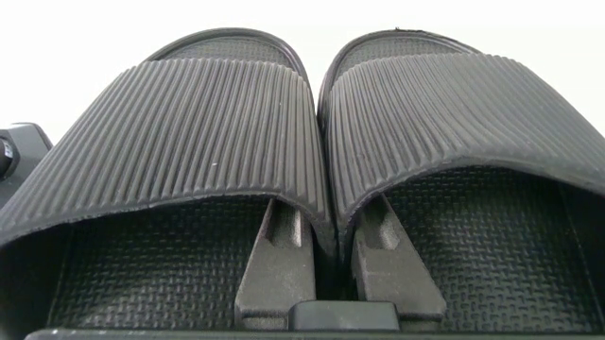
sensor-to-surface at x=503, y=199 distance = 0.104 m
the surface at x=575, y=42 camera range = 0.369 m
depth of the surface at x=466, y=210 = 0.103 m
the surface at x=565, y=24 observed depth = 0.378 m
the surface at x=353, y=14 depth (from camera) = 0.401 m
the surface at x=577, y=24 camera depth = 0.377 m
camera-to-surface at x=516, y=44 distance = 0.376 m
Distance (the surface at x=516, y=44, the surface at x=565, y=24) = 0.067 m
